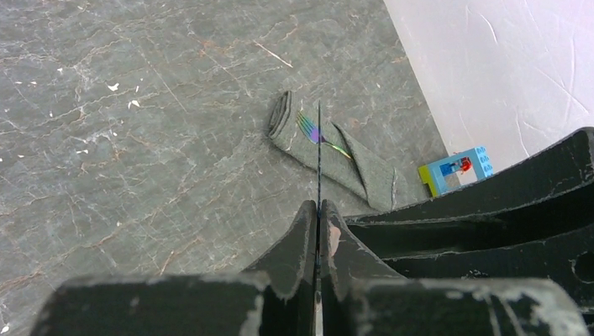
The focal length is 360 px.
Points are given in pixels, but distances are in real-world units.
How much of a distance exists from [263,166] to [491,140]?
0.51 meters

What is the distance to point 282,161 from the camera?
48.4 centimetres

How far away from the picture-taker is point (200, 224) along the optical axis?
15.51 inches

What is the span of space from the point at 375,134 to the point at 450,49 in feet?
0.97

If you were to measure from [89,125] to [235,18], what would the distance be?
253mm

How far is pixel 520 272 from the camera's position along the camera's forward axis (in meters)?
0.10

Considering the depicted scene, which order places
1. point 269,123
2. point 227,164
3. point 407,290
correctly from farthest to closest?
point 269,123 > point 227,164 > point 407,290

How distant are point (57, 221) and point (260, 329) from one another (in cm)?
35.3

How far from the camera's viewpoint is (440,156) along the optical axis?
2.390ft

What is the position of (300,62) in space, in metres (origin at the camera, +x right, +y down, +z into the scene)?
(0.006, -0.164, 0.564)

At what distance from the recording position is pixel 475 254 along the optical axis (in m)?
0.12

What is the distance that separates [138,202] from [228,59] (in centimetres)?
22.2

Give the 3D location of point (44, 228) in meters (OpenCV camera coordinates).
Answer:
(-0.210, 0.051, 0.316)

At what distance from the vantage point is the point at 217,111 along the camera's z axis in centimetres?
44.9

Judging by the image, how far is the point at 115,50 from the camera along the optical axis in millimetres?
398

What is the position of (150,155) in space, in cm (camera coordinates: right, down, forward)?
(-15.0, -1.3, 38.6)

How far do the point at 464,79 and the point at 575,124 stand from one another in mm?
221

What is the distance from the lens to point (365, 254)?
0.09m

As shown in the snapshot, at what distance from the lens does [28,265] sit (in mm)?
304

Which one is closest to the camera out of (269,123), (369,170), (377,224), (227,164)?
(377,224)

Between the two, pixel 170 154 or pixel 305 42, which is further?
pixel 305 42

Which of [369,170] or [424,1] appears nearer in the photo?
[369,170]
